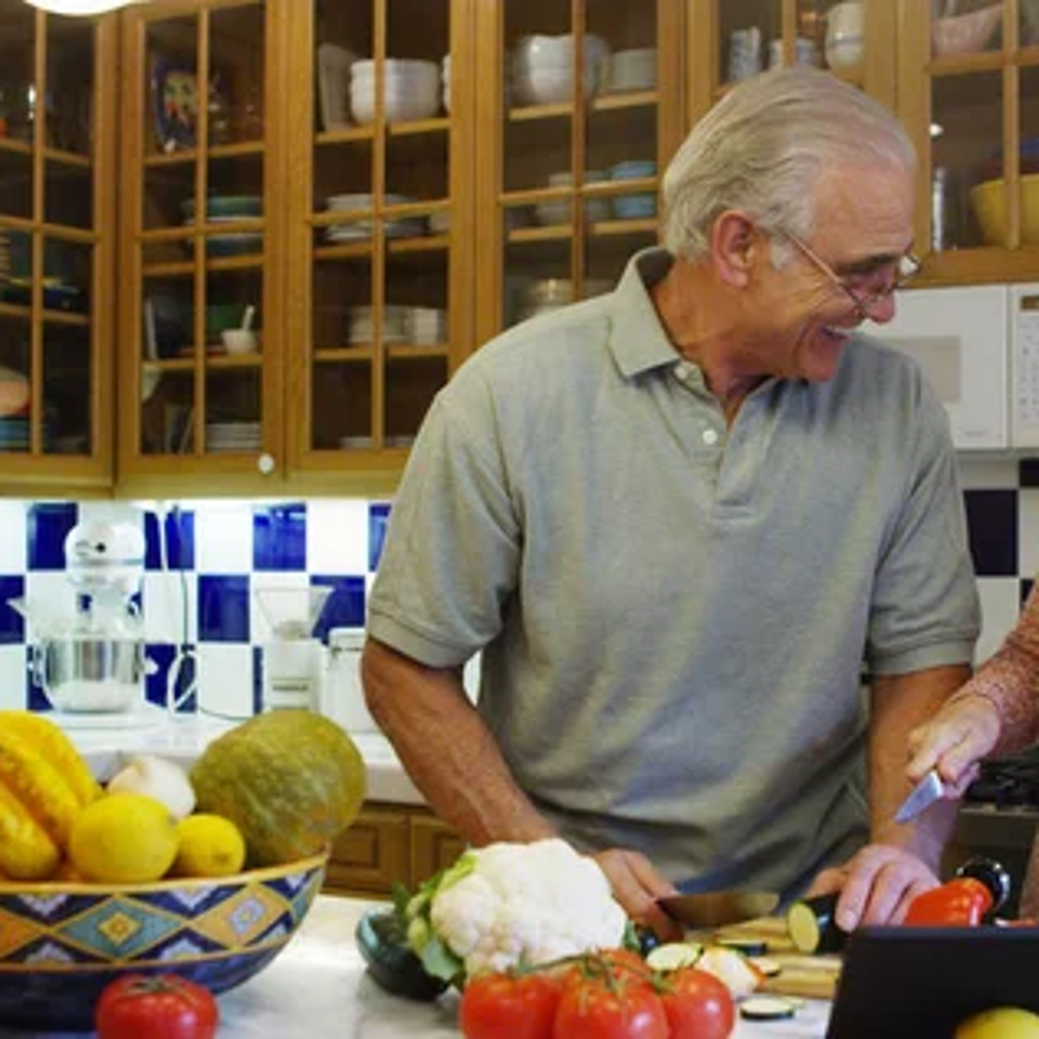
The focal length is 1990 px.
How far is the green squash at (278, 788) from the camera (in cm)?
142.3
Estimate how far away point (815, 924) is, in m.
1.600
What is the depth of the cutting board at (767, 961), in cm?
153.3
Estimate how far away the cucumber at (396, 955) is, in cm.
147.4
